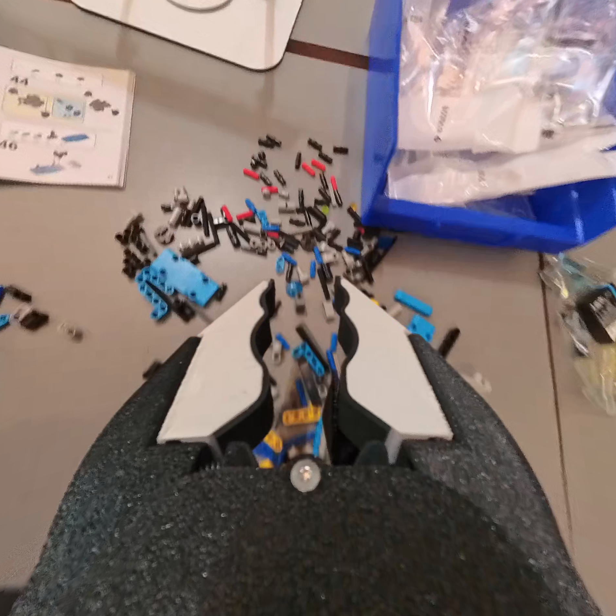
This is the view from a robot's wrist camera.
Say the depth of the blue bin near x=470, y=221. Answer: 22.4 cm
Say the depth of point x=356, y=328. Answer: 9.6 cm
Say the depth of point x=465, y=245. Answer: 28.0 cm
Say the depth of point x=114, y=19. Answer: 26.8 cm
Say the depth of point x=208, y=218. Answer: 24.2 cm
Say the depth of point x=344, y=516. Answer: 4.6 cm
